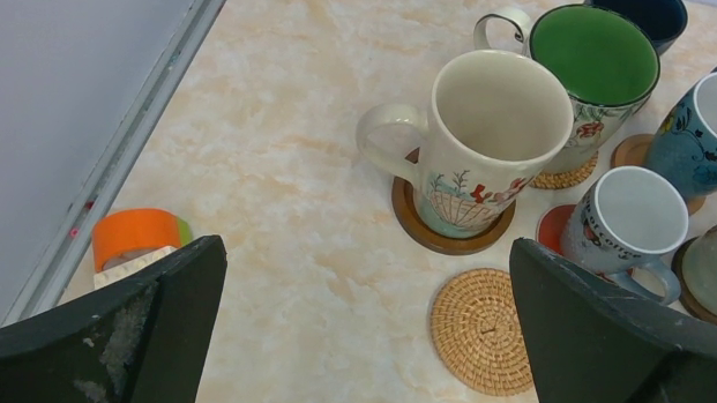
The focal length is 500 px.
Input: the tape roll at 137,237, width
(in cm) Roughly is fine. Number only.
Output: 3
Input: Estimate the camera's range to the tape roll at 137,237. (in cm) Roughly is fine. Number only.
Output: 36
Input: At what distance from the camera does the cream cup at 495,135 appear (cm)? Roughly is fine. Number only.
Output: 39
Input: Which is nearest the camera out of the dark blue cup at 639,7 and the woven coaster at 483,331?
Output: woven coaster
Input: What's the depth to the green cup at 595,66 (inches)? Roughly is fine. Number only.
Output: 17
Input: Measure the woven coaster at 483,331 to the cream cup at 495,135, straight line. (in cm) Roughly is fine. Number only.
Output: 15
